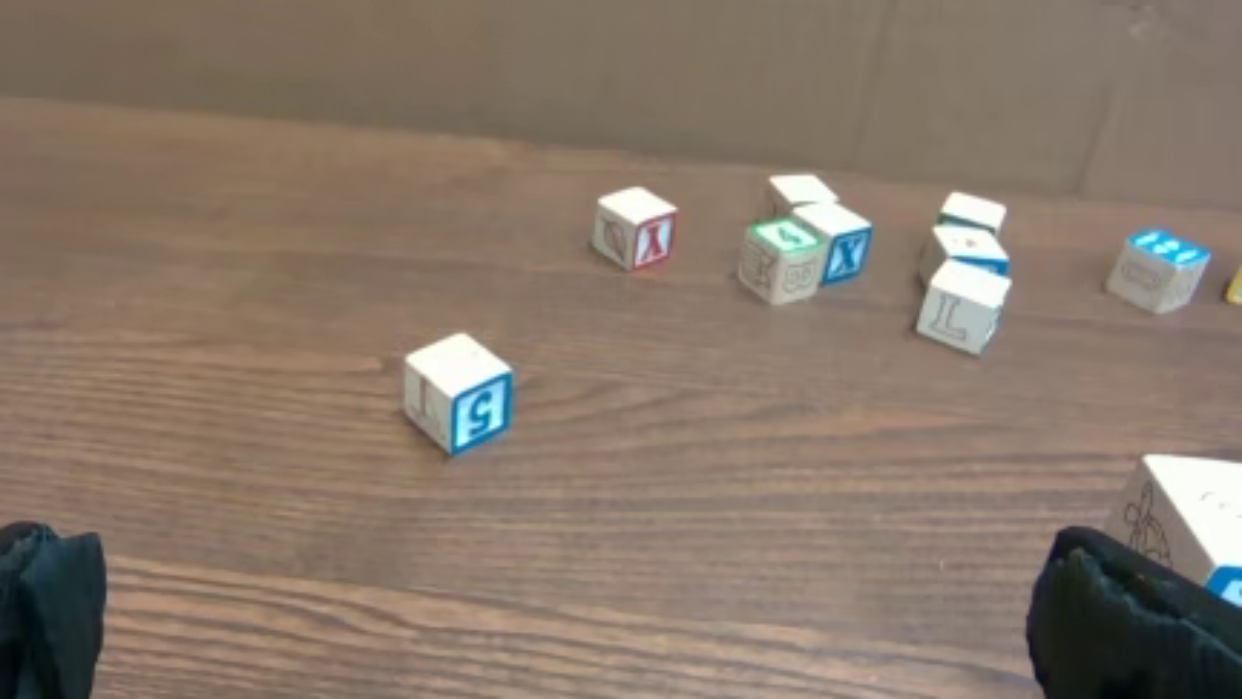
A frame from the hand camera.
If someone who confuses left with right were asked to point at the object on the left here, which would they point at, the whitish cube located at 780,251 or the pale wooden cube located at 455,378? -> The whitish cube.
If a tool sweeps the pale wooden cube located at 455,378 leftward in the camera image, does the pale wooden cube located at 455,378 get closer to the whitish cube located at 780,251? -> No.
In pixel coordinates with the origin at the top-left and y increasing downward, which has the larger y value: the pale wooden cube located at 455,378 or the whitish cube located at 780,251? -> The pale wooden cube.
